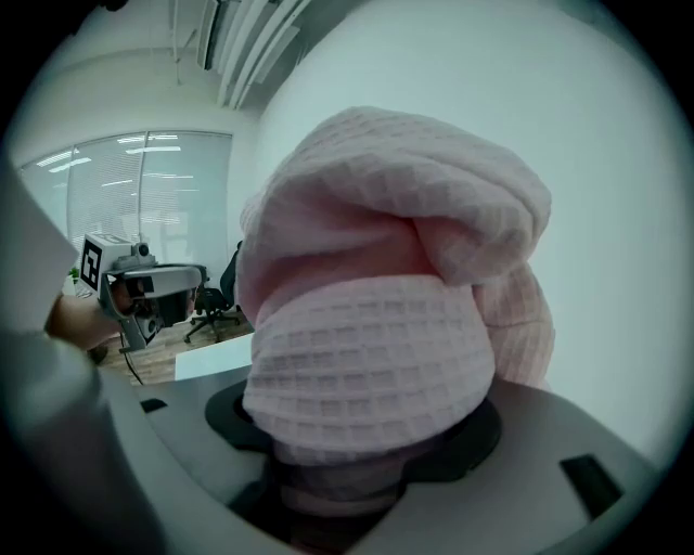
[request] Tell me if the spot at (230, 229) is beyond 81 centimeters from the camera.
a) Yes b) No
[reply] a
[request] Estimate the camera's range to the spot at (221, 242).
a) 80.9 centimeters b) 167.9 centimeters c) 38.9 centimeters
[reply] b
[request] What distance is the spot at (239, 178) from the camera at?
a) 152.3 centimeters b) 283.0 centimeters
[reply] a
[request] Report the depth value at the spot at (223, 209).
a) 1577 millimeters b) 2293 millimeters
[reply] a
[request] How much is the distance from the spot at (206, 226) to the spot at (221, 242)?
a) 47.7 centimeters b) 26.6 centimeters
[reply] b
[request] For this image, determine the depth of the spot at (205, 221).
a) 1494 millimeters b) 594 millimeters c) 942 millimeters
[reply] a
